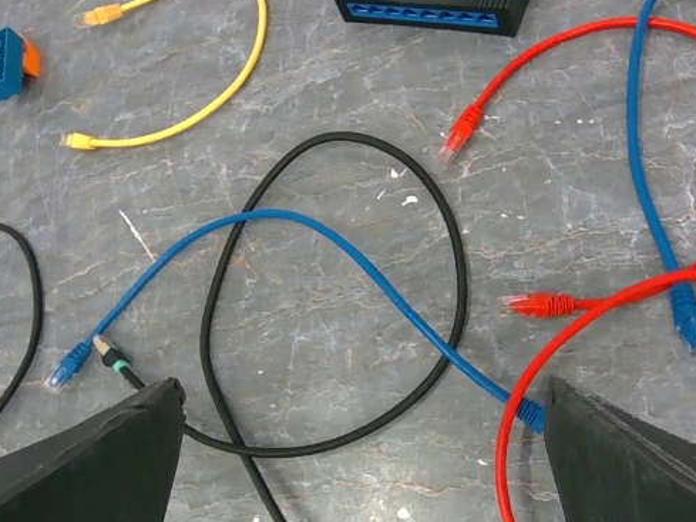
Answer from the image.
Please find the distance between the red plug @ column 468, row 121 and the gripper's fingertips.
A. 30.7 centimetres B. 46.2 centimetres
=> A.
